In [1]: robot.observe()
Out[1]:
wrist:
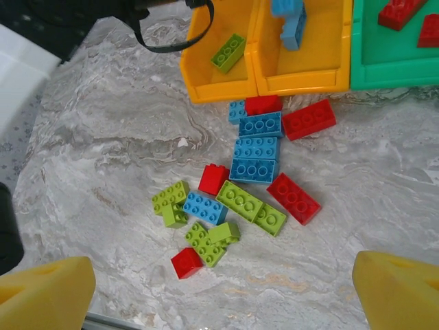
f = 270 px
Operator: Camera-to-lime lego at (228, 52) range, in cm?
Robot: 45.7 cm
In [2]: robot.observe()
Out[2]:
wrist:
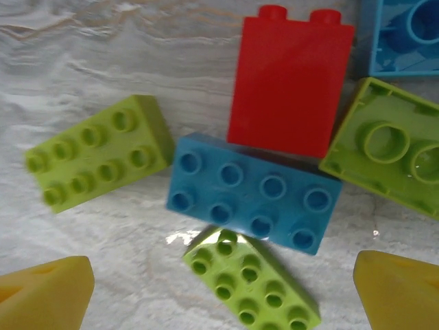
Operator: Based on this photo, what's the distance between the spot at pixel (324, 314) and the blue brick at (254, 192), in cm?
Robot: 7.7 cm
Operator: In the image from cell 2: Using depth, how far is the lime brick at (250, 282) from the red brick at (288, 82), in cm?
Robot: 8.5 cm
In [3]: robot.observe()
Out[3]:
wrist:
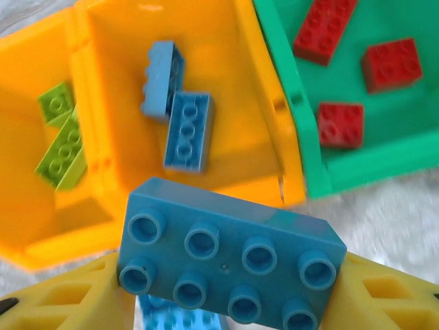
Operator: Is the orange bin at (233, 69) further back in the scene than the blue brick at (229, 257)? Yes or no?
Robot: yes
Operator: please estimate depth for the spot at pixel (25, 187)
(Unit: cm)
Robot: 23.8 cm
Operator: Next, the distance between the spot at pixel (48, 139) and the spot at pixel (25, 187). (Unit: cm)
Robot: 5.8 cm
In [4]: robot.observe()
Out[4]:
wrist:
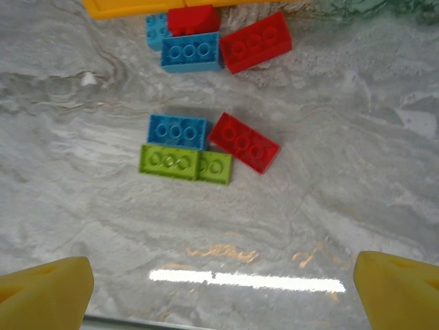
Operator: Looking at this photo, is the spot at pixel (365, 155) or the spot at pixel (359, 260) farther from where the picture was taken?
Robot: the spot at pixel (365, 155)
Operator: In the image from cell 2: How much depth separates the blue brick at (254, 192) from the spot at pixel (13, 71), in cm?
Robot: 3.2 cm
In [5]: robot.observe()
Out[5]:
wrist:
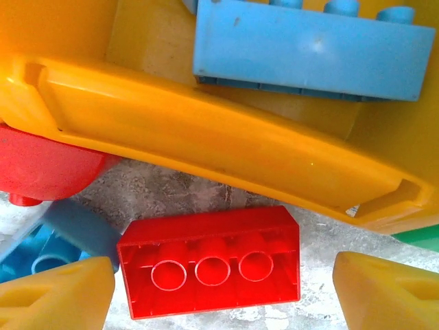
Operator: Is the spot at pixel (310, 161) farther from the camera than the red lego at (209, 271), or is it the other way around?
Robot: the red lego at (209, 271)
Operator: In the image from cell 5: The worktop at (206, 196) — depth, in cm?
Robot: 11.4 cm
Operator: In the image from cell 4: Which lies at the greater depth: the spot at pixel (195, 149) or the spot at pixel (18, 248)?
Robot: the spot at pixel (18, 248)
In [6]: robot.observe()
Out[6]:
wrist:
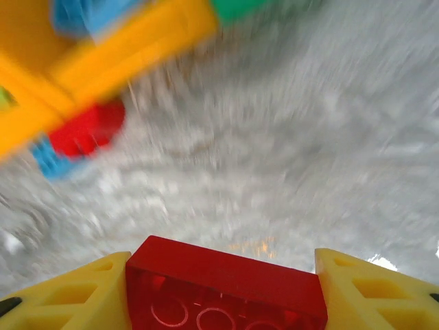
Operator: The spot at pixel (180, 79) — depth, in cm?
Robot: 18.6 cm
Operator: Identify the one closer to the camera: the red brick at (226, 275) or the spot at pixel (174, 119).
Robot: the red brick at (226, 275)
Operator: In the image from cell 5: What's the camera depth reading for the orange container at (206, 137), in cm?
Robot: 6.6 cm
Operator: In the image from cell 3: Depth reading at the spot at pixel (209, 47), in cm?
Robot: 24.7 cm
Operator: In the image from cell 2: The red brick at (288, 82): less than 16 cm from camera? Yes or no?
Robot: yes
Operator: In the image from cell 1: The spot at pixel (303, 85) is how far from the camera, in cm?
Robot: 35.5 cm
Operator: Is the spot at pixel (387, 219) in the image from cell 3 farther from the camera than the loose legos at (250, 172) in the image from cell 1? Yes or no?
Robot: no
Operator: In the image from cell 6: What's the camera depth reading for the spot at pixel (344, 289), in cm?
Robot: 6.4 cm
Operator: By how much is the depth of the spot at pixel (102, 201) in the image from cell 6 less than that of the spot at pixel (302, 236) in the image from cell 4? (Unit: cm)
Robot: 4.0 cm
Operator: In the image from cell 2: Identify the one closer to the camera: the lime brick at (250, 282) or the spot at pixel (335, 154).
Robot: the spot at pixel (335, 154)
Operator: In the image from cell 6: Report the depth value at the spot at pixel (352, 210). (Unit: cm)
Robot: 16.0 cm
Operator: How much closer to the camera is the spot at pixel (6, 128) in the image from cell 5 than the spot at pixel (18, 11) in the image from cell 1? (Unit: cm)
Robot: 9.1 cm
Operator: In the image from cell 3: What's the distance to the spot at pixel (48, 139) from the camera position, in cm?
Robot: 27.2 cm
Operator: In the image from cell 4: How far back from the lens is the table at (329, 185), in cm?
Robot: 25.1 cm
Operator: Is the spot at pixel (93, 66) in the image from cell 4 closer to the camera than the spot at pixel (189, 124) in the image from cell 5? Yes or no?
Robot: no
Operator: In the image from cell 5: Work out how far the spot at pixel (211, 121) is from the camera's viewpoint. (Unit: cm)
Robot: 6.3 cm
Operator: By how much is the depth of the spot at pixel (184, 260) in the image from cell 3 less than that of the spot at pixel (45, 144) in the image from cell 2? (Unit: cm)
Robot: 4.1 cm
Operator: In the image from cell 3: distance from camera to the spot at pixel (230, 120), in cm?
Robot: 23.5 cm
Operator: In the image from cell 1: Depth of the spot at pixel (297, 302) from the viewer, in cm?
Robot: 31.5 cm
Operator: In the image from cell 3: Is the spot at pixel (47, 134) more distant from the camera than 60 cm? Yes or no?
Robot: no
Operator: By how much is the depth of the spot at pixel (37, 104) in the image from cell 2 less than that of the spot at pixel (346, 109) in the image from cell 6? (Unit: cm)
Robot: 2.1 cm
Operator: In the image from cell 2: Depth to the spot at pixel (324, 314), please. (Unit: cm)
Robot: 12.9 cm
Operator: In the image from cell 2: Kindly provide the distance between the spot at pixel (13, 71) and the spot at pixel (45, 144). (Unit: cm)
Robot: 4.9 cm
